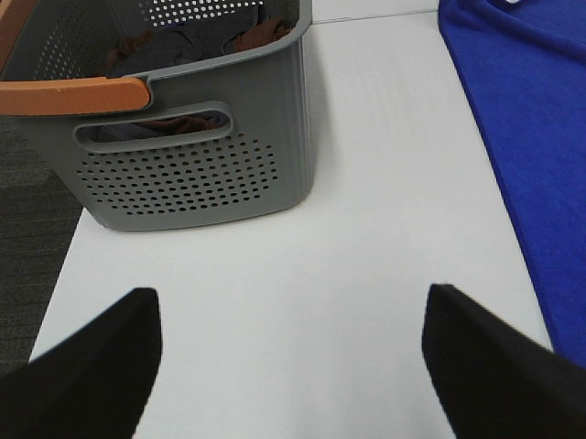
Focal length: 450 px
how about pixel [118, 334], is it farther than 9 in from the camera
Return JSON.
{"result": false}
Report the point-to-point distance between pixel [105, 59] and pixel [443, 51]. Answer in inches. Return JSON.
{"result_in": 17.6}
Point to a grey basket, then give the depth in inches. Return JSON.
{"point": [197, 175], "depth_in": 15.5}
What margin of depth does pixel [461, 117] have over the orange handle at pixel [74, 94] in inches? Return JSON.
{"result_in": 8.4}
